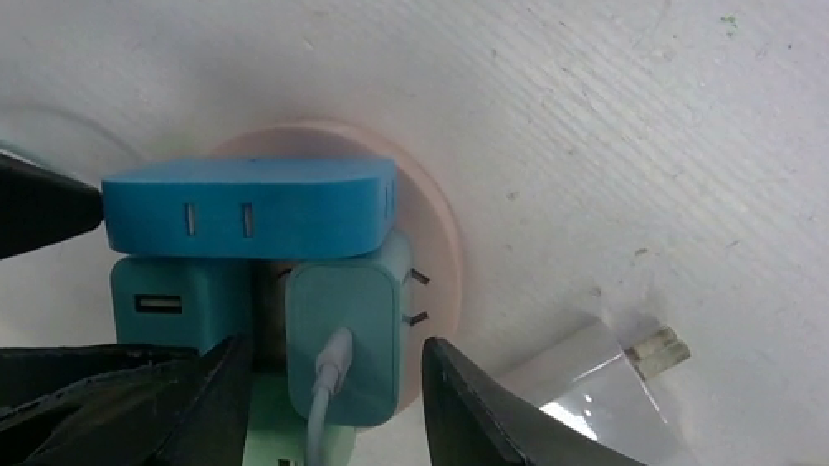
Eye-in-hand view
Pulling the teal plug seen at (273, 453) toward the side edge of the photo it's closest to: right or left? left
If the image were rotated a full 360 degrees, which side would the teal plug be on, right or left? left
